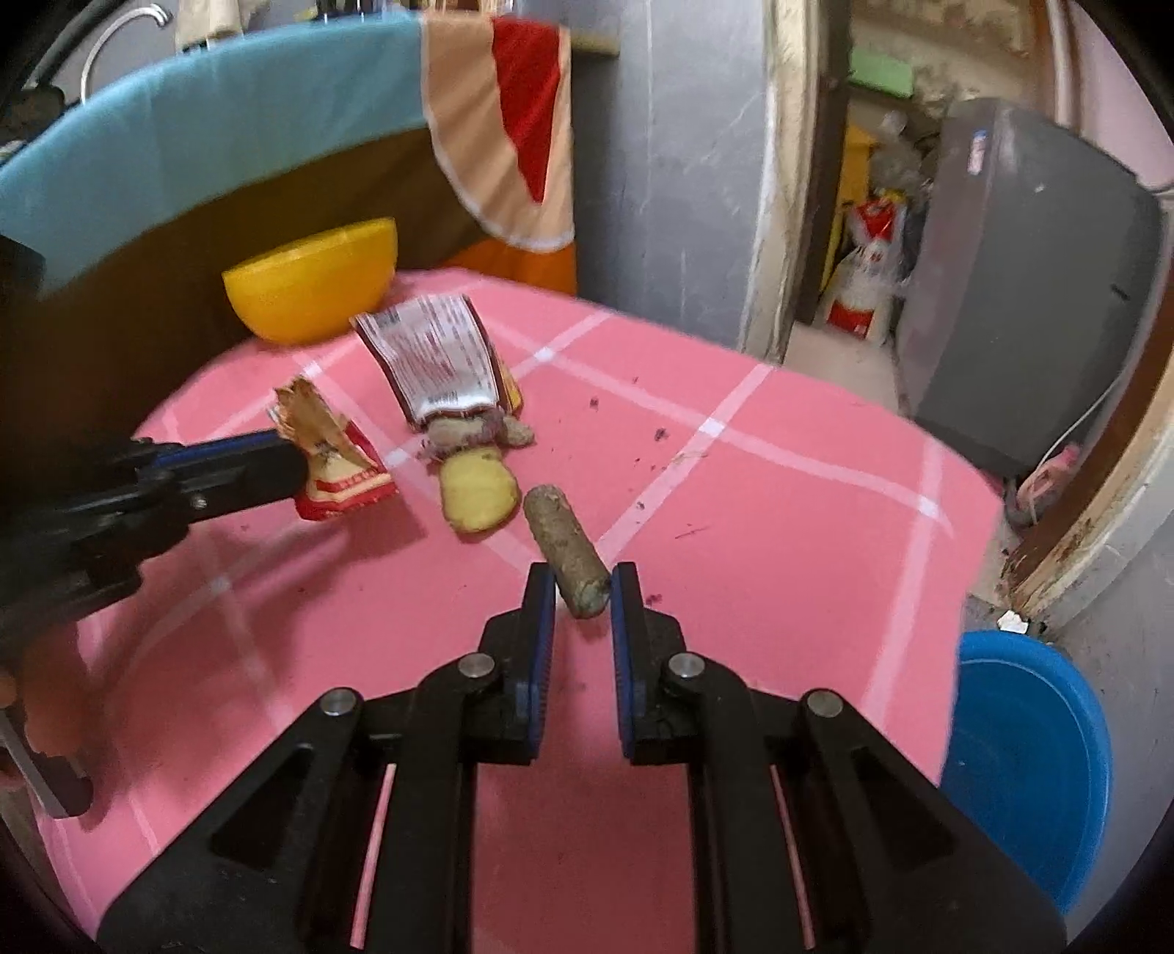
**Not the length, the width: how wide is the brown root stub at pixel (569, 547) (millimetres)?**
12mm.

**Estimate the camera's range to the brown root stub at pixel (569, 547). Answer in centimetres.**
11.4cm.

